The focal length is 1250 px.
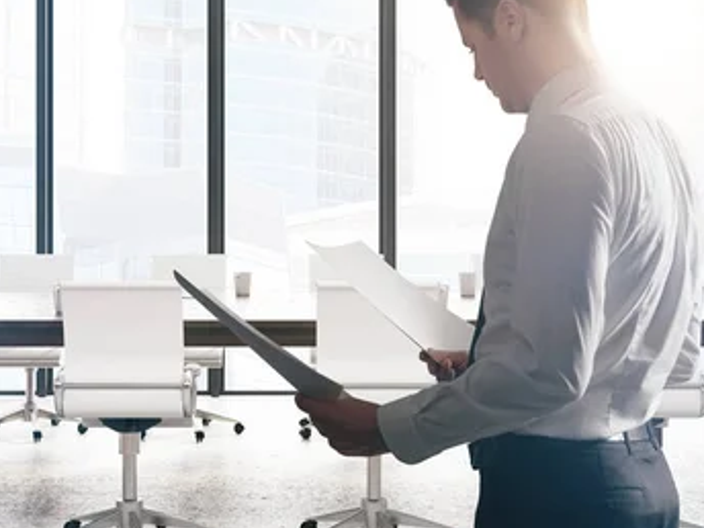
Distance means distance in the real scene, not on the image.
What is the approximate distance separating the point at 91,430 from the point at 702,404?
380cm

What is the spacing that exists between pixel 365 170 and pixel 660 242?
23.1 ft

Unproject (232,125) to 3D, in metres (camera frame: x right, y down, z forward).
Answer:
(-0.80, -0.93, 8.36)

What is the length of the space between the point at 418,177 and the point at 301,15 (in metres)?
1.35

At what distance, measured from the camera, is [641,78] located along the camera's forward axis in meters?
8.57

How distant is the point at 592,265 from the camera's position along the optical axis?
1325mm

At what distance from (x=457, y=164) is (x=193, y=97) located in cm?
184

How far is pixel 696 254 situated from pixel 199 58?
707 centimetres

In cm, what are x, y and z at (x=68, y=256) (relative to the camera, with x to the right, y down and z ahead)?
(-157, -4, 690)

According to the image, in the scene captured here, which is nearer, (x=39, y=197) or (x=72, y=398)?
(x=72, y=398)

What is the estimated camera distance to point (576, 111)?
1.40 m

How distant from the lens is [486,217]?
28.1 feet

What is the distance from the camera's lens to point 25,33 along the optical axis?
832 centimetres

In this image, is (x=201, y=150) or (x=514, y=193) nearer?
(x=514, y=193)

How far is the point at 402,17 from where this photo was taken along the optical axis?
8.43m

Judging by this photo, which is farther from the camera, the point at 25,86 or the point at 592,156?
the point at 25,86

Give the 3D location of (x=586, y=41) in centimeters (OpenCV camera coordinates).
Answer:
(28, -27, 152)

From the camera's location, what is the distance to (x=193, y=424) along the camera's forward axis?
7.16 m

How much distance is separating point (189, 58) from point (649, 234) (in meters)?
7.19

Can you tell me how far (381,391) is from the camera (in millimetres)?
4666

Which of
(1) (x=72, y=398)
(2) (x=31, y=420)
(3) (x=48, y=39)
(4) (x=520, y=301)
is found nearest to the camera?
(4) (x=520, y=301)

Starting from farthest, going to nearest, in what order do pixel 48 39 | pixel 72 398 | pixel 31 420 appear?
pixel 48 39, pixel 31 420, pixel 72 398

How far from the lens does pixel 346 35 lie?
844cm
